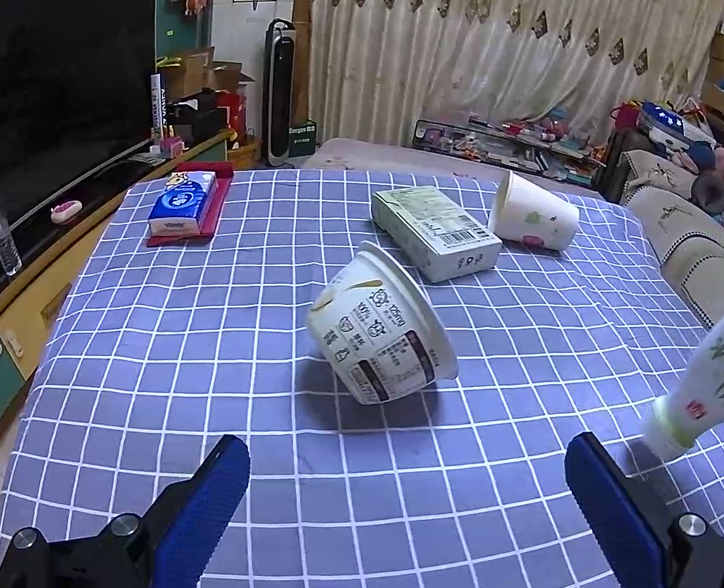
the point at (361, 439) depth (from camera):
213 mm.
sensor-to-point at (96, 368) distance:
231 mm.
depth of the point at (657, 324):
315 mm.
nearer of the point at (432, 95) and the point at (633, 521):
The point at (633, 521).
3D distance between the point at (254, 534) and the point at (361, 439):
79 mm.
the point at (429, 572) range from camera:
153 mm.
